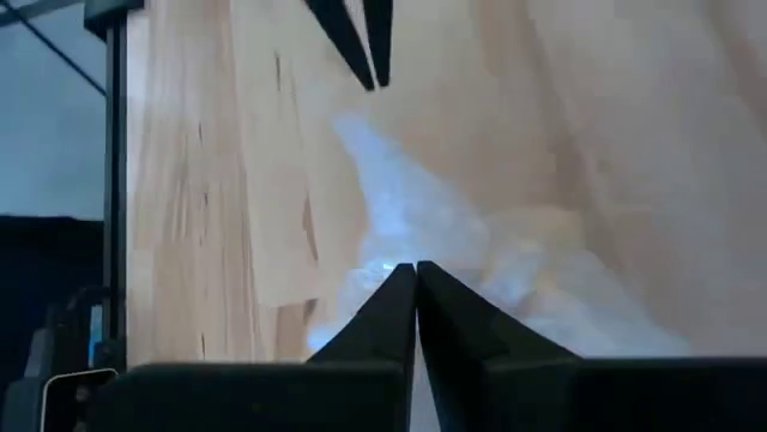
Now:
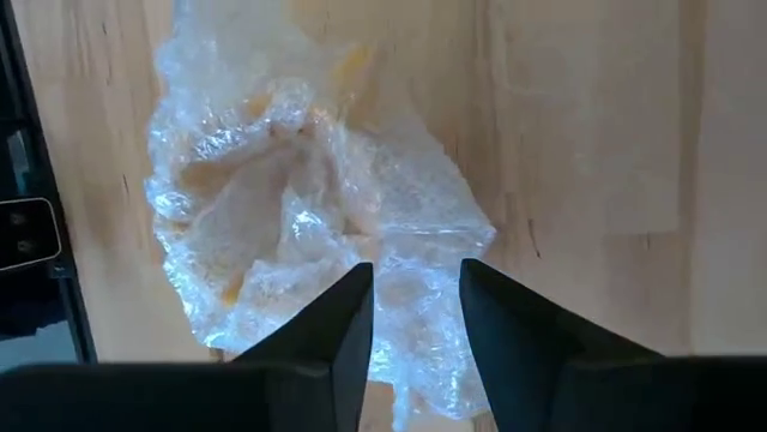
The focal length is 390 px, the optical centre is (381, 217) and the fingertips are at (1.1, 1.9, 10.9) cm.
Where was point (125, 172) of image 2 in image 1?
[204, 330]
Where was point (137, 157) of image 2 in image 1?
[219, 314]
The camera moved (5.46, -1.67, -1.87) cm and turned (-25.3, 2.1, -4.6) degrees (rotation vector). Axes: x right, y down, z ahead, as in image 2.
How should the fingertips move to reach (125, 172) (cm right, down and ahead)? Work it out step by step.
Match in image 1: (204, 330)
Lens distortion: small
Without the rotation = (204, 330) rotated by (25.3, -2.1, 4.6) degrees = (189, 140)
Shift in x = 189 − 125 = 64 px
Pixels from centre = 189 − 381 = -192 px
Depth = (focal length × move right − pixels from centre × move ahead) / shift = (390 × 5.46 − (-192) × (-1.87)) / 64 = (2129.4 − 359.04) / 64 = 1770.36 / 64 = 27.7 cm
Right of the camera ≈ -18.4 cm
Down from the camera ≈ -3.3 cm
Offset = (right, down, depth) − fingertips = (-18.4, -3.3, 27.7) − (1.1, 1.9, 10.9) = (-19.5, -5.2, 16.8) cm
If I closed now, would that point be between the fingertips? no
